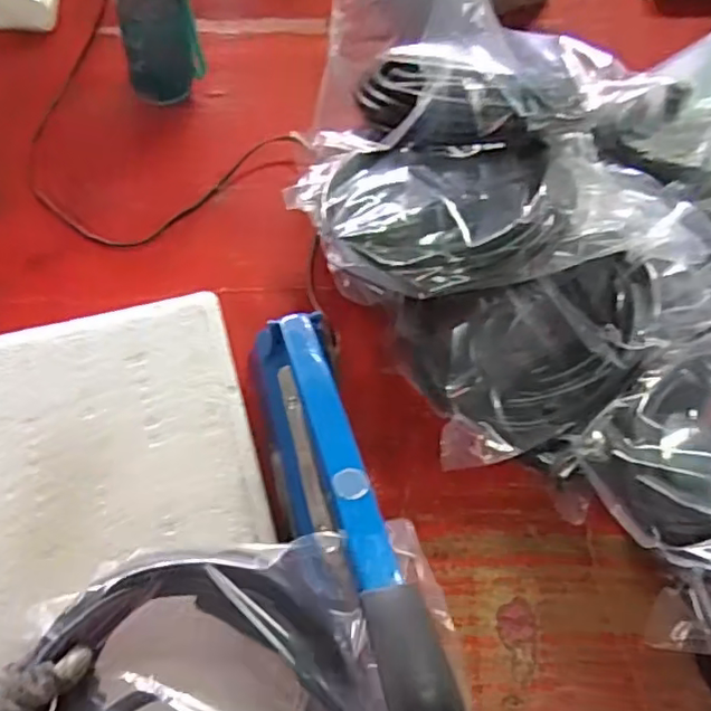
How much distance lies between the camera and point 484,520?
0.63 m

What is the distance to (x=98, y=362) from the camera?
0.58 metres

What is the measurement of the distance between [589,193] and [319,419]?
37.0cm

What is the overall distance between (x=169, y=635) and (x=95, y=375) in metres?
0.24

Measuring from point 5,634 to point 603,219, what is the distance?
0.64 meters

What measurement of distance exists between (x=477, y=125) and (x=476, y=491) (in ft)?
1.11

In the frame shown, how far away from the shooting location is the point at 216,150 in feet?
2.45

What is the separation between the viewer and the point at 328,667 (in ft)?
1.47

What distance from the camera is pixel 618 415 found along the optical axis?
0.60 meters

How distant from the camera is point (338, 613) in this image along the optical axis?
46.8 cm

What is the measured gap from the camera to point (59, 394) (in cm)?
55.5

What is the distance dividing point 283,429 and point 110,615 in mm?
221

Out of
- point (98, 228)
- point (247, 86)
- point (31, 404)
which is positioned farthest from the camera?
point (247, 86)

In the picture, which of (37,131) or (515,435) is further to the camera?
(37,131)

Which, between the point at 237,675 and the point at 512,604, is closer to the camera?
the point at 237,675

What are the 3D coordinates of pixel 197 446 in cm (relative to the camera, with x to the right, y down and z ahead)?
(-14.0, 8.2, 55.5)

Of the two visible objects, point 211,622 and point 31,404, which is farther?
point 31,404

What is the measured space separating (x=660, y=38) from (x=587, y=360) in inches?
18.32

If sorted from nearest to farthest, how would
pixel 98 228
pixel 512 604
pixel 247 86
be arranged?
pixel 512 604 → pixel 98 228 → pixel 247 86

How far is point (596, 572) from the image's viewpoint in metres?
0.64

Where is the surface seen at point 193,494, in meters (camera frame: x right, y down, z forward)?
(-0.140, 0.122, 0.541)

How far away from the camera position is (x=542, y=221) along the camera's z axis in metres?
0.59

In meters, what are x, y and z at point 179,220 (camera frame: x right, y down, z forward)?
(-0.195, -0.142, 0.720)
